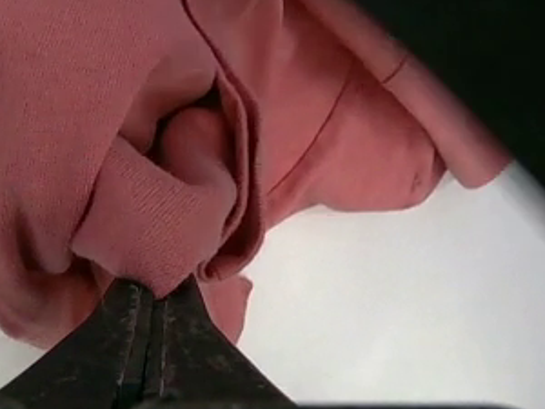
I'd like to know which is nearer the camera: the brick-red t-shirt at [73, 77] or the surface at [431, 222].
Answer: the brick-red t-shirt at [73, 77]
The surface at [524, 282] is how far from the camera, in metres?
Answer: 0.498m
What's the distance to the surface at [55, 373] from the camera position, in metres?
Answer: 0.084m
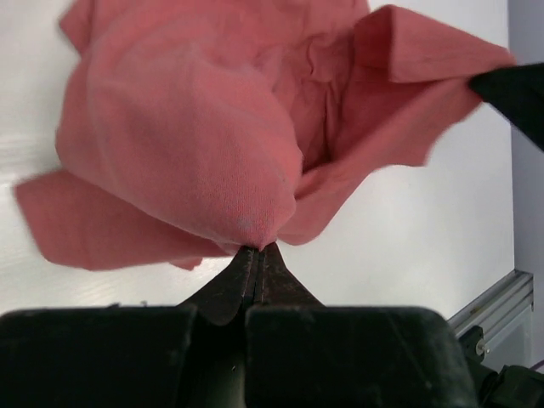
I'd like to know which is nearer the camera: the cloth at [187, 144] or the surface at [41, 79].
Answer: the cloth at [187, 144]
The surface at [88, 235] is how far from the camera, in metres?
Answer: 0.227m
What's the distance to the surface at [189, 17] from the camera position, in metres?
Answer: 0.244m
